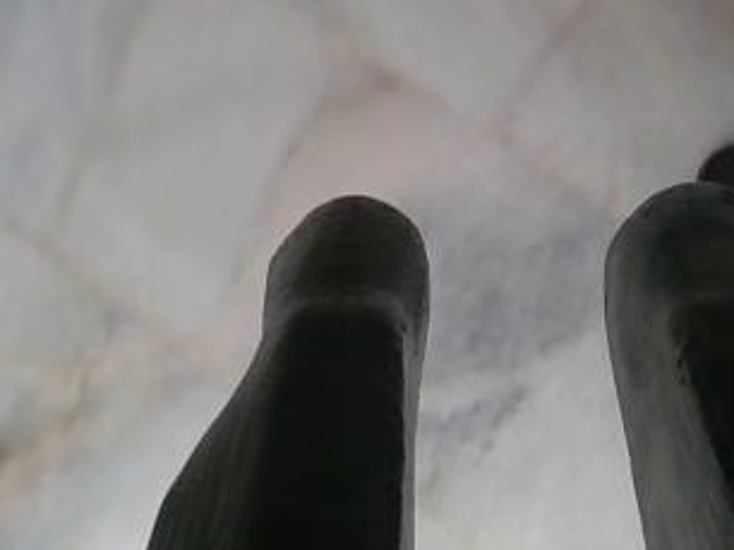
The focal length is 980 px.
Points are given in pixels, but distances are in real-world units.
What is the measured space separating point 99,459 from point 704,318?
0.692 metres

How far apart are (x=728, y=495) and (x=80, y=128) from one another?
670mm

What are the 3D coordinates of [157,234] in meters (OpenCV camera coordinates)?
(-0.140, -0.028, 0.681)

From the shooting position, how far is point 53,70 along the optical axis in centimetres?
68.5

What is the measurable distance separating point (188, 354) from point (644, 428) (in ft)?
2.057

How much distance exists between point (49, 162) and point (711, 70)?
1.444 feet

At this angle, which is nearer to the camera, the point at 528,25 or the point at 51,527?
the point at 528,25

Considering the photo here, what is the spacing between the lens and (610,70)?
583mm

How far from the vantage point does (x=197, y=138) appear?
0.663m

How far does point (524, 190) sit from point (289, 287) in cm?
52.6

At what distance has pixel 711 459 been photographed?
2.48 inches

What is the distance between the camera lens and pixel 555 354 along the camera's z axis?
62.2 cm

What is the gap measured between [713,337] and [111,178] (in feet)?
2.125

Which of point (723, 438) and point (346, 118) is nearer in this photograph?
point (723, 438)

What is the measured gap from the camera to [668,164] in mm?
582

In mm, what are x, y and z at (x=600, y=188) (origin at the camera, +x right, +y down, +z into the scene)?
(142, -52, 596)

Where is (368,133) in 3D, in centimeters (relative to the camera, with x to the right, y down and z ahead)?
(0.1, -9.0, 63.0)

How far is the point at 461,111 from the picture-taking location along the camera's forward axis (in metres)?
0.612

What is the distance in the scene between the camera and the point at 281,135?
646 mm

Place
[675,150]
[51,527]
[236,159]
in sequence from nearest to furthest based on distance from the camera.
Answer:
[675,150] < [236,159] < [51,527]

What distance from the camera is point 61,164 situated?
69.4 cm

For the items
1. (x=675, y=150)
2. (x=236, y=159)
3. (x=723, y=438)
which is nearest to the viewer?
(x=723, y=438)
